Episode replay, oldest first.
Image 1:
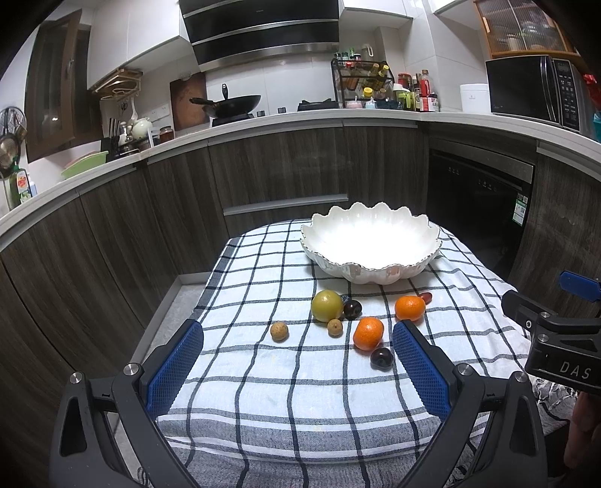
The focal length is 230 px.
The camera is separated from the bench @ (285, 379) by 25.2 centimetres.
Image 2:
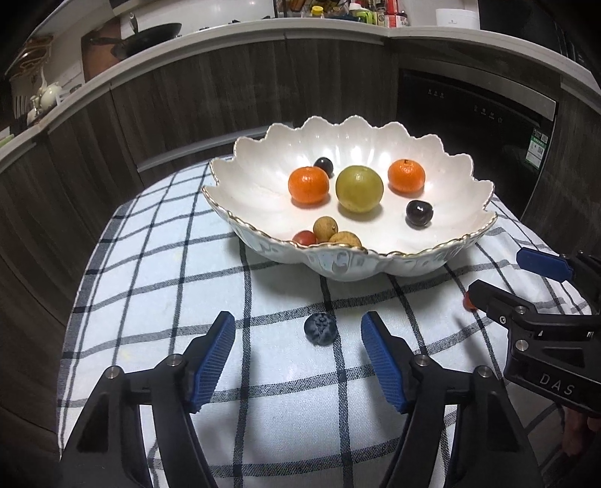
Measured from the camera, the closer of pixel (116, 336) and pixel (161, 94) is pixel (116, 336).
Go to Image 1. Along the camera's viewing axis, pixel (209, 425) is 19.7 centimetres out.
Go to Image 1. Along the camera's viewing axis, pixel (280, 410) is 21.5 centimetres out.
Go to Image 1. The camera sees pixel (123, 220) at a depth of 77.3 centimetres.
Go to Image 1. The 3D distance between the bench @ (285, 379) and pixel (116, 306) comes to 81.8 centimetres.
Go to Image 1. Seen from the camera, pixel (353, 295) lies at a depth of 37.6 centimetres.
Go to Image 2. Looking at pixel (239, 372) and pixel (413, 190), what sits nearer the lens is pixel (239, 372).
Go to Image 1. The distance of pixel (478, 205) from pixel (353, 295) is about 62.0 centimetres.
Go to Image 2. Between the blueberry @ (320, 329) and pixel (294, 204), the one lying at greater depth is pixel (294, 204).
